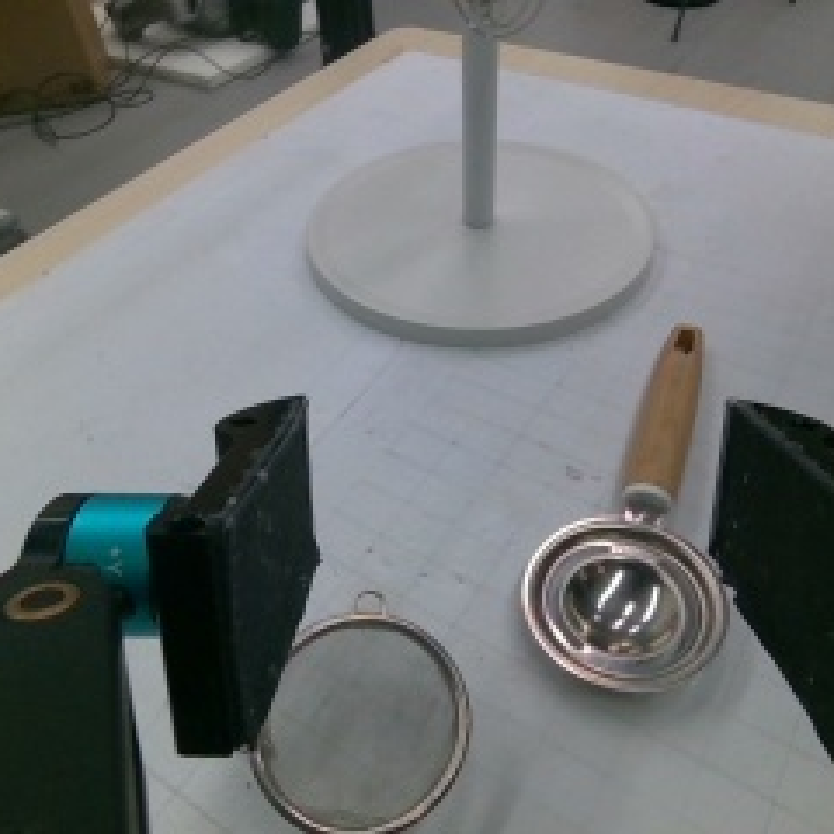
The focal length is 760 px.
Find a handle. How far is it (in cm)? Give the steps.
Location: (668, 404)
Edges: (640, 414), (694, 427)
Apparent size = sqrt((694 - 640)^2 + (427 - 414)^2) = 56 px
True size ≈ 2.4 cm
Distance = focal length * true size / apparent size = 760 * 2.4 / 56 = 32.6 cm
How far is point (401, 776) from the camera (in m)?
0.247
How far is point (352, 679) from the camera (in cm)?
27.1
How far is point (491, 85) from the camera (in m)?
0.396
